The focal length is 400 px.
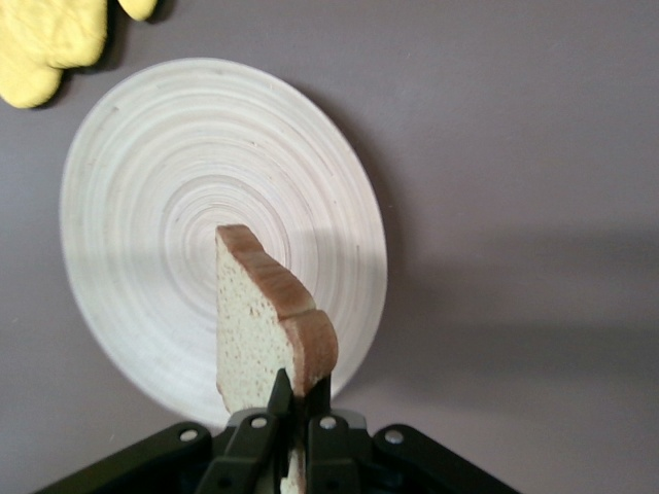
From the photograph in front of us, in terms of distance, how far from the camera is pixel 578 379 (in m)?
0.274

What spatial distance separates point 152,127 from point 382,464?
300 mm

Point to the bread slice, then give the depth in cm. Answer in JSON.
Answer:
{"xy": [258, 320], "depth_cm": 16.5}

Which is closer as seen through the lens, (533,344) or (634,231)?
(634,231)

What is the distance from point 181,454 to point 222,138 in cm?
24.7

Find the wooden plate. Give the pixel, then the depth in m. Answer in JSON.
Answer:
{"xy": [135, 185], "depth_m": 0.333}

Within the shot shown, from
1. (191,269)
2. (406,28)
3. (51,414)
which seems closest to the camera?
(406,28)

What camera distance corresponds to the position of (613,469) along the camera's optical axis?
0.277 metres

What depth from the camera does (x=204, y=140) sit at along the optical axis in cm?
30.8

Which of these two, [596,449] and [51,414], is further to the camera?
[51,414]

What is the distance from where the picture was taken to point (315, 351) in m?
0.142

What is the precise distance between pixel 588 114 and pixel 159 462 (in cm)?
28.5

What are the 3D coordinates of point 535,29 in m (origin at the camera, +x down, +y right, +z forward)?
(-0.137, 0.127, 0.246)

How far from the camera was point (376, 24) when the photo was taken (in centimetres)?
27.6

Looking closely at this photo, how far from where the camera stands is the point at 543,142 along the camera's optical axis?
255mm

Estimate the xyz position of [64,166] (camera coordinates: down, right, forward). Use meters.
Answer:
(-0.080, -0.261, 0.384)

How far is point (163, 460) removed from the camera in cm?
10.0

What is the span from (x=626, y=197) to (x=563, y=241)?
4.4 cm

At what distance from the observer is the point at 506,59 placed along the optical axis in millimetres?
254
